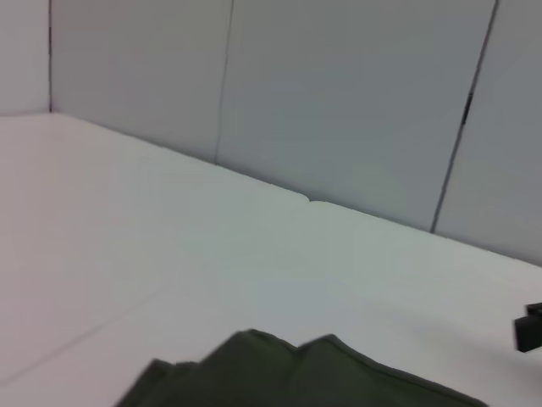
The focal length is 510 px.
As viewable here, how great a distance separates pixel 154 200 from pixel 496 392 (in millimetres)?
478

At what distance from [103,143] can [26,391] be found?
0.62 m

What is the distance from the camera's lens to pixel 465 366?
0.47m

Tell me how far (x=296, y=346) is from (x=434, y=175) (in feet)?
1.32

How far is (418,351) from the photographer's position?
479 millimetres

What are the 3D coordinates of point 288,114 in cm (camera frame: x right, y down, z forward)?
(3.7, -15.0, 83.5)

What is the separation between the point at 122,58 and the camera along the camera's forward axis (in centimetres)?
95.5

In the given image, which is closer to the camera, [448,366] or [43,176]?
[448,366]

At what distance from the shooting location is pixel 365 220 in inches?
30.47

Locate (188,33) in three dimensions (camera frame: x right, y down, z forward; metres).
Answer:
(-0.130, -0.294, 0.880)

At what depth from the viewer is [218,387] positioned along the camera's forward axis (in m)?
0.39

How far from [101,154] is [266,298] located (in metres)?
0.48

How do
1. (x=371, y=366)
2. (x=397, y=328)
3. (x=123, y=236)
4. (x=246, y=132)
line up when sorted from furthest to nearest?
1. (x=246, y=132)
2. (x=123, y=236)
3. (x=397, y=328)
4. (x=371, y=366)

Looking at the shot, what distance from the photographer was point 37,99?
1030mm

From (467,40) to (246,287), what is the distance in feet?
1.44

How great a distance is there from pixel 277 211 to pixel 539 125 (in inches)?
14.30

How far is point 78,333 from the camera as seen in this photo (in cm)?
43.0

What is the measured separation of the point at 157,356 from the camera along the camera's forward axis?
0.42 metres

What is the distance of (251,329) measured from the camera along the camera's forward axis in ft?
1.53

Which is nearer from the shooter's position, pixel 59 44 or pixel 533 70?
pixel 533 70

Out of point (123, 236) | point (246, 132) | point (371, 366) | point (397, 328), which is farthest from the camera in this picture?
point (246, 132)

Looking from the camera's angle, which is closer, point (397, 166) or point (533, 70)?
point (533, 70)

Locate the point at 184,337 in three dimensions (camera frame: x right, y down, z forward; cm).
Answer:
(-7.0, 11.3, 44.5)
